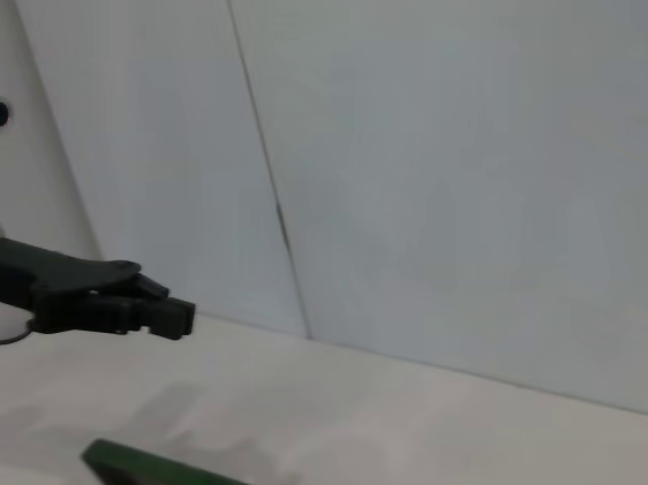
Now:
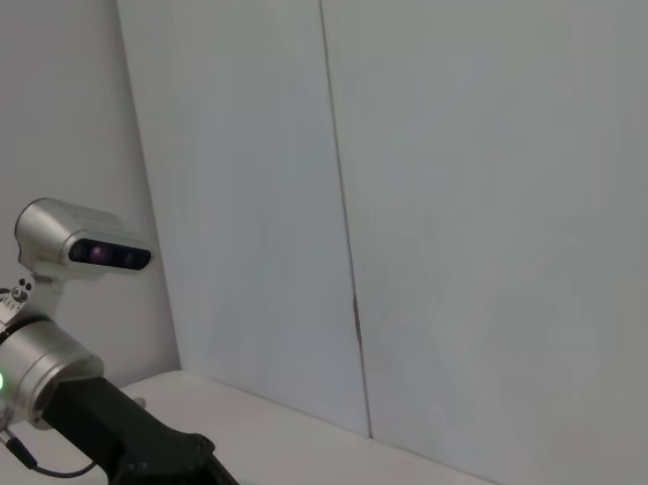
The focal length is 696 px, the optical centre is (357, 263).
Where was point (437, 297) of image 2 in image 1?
[363, 194]
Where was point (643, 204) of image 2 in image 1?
[549, 77]
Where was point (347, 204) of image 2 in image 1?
[264, 108]
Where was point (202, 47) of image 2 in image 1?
out of view
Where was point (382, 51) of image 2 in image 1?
out of view
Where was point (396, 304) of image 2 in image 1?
[324, 206]
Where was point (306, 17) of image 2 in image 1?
out of view
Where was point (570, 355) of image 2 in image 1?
[492, 235]
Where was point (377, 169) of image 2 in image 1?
[289, 69]
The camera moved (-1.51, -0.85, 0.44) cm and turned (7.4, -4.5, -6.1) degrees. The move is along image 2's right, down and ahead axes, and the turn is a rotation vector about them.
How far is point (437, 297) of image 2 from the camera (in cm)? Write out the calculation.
Same point in image 1: (363, 194)
Lens distortion: small
Corrected for the turn = (363, 194) rotated by (-7.4, 4.5, 6.1) degrees = (420, 288)
Disparity in x = 420 − 437 = -17 px
Pixels from centre = 420 − 357 = 63 px
Depth = (focal length × move right − pixels from centre × move ahead) / disparity = (696 × (-1.51) − 63 × 0.44) / (-17) = (-1050.96 − 27.72) / (-17) = -1078.68 / (-17) = 63.5 cm
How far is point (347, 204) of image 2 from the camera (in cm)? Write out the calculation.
Same point in image 1: (264, 108)
Lens distortion: small
Corrected for the turn = (264, 108) rotated by (-7.4, 4.5, 6.1) degrees = (332, 195)
Disparity in x = 332 − 347 = -15 px
Pixels from centre = 332 − 357 = -25 px
Depth = (focal length × move right − pixels from centre × move ahead) / disparity = (696 × (-1.51) − (-25) × 0.44) / (-15) = (-1050.96 − (-11)) / (-15) = -1039.96 / (-15) = 69.3 cm
